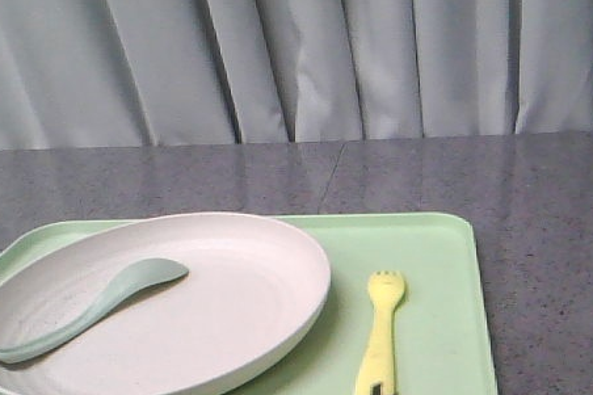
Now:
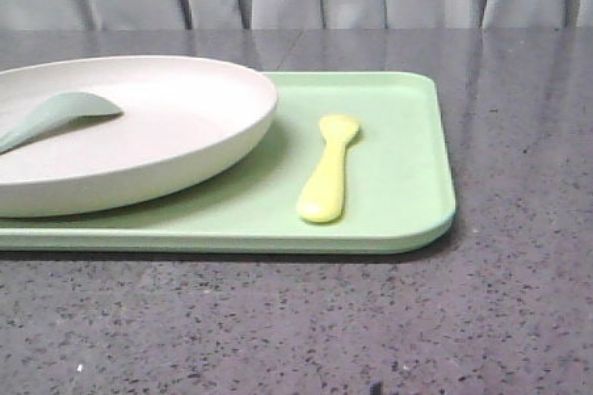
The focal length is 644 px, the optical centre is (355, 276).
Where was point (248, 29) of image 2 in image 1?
[293, 142]
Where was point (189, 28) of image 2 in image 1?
[238, 142]
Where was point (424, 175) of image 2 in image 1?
[467, 348]
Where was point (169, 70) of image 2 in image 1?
[228, 223]
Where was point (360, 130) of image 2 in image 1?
[405, 290]
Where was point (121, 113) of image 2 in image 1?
[190, 273]
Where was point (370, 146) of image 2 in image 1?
[415, 308]
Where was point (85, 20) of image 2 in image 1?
[142, 134]
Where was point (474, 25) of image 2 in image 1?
[507, 130]
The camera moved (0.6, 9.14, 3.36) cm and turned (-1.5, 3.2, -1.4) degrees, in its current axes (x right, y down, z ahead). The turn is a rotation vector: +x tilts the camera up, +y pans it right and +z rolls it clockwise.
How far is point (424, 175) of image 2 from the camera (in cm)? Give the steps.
In image 1: (467, 348)
Lens distortion: small
Without the rotation = (467, 348) rotated by (1.5, -3.2, 1.4) degrees = (428, 333)
Parallax in y = 333 − 175 = 158 px
Pixels from centre = 333 − 276 = 57 px
Depth = (focal length × move down − pixels from centre × move ahead) ÷ parallax = (644 × 9.14 − 57 × 3.36) ÷ 158 = (5886.16 − 191.52) ÷ 158 = 5694.64 ÷ 158 = 36.0 cm
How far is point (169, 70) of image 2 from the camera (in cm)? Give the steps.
In image 1: (228, 223)
Lens distortion: small
Without the rotation = (228, 223) rotated by (1.5, -3.2, 1.4) degrees = (191, 202)
Parallax in y = 202 − 70 = 132 px
Pixels from centre = 202 − 276 = -74 px
Depth = (focal length × move down − pixels from centre × move ahead) ÷ parallax = (644 × 9.14 − (-74) × 3.36) ÷ 132 = (5886.16 − (-248.64)) ÷ 132 = 6134.8 ÷ 132 = 46.5 cm
